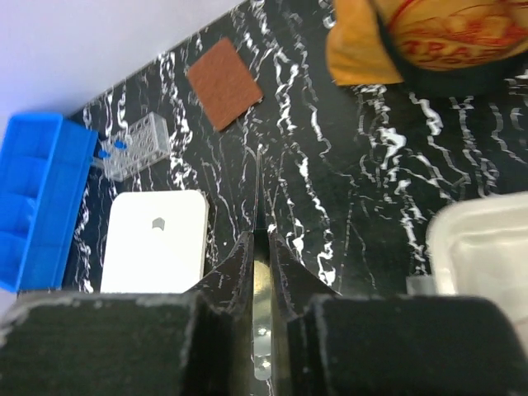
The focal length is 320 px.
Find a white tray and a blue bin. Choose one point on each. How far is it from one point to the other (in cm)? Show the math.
White tray: at (477, 238), depth ≈ 35.3 cm
Blue bin: at (61, 144), depth ≈ 62.2 cm
Offset across the image ≈ 65.0 cm
Depth offset = 62.2 - 35.3 = 26.9 cm
Distance = sqrt(offset across the image^2 + depth offset^2) = sqrt(65.0^2 + 26.9^2) = 70.3 cm
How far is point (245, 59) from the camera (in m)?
0.553
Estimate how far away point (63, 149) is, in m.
0.628
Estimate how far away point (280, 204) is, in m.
0.478
